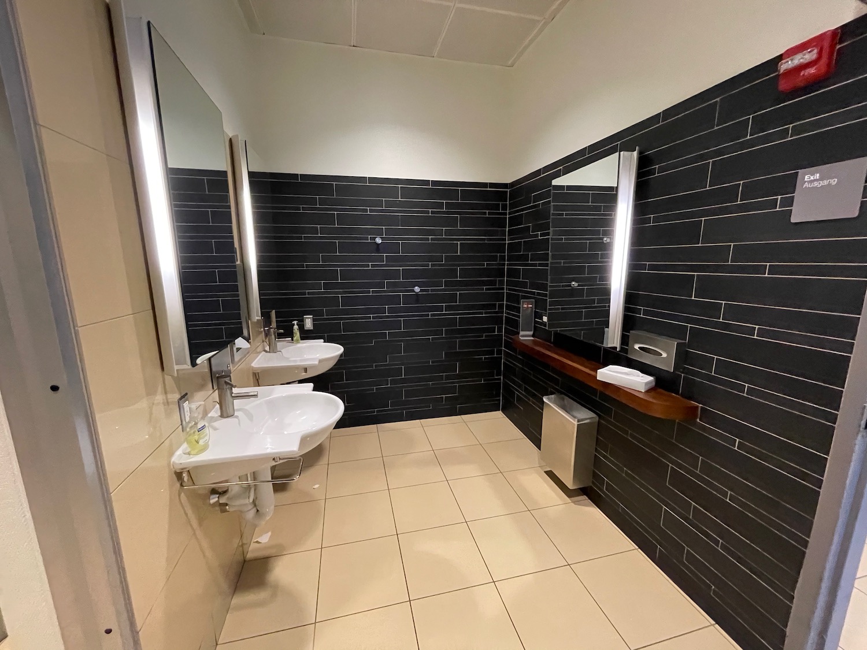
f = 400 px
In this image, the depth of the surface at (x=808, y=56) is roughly 0.91 meters.
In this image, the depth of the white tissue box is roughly 1.34 meters.
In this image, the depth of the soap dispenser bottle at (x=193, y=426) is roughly 0.99 meters.
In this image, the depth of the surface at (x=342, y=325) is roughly 2.19 meters.
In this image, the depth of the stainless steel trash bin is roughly 1.64 meters.
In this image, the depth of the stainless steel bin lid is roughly 1.71 meters.
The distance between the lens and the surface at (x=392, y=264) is 2.19 meters.
